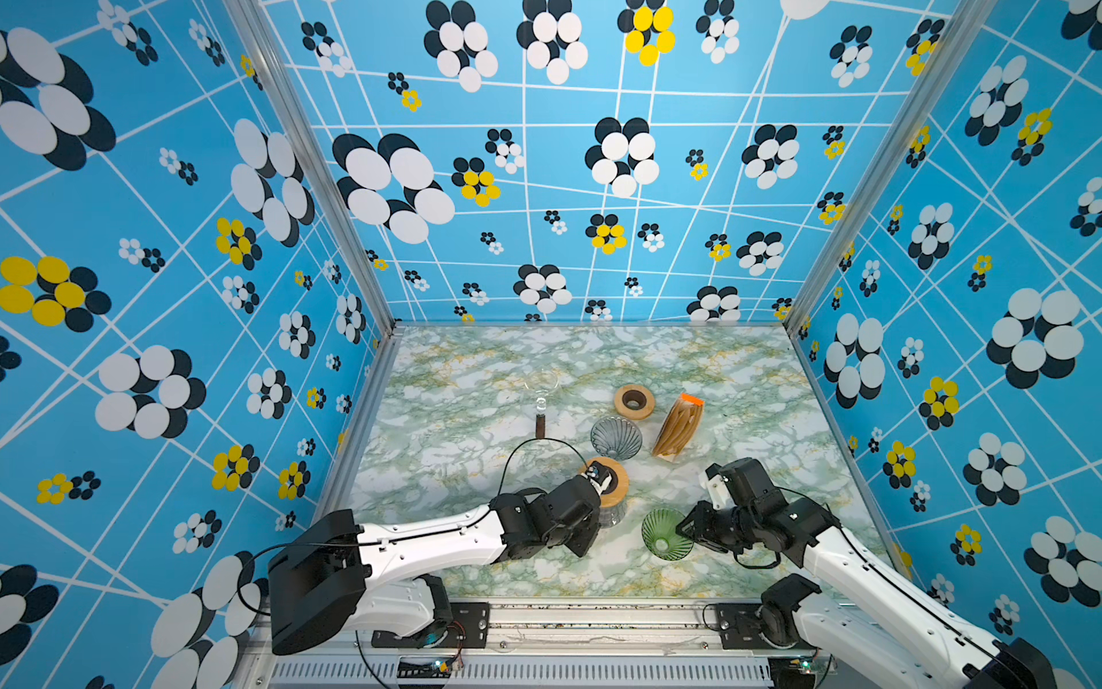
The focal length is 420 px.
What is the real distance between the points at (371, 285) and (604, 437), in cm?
73.7
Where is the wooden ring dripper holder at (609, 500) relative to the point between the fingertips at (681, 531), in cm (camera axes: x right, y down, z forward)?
-13.8, -6.4, -1.4
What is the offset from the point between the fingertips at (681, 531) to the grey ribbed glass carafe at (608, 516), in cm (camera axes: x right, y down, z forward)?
-13.6, -1.8, 3.1
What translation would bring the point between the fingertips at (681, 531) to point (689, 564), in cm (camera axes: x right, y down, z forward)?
2.1, 7.0, 1.6
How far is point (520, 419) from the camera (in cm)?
102.8
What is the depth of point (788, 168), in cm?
90.8
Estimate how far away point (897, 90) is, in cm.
80.3
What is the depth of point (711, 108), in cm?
83.7
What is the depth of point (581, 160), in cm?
91.4
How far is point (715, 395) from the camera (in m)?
1.074
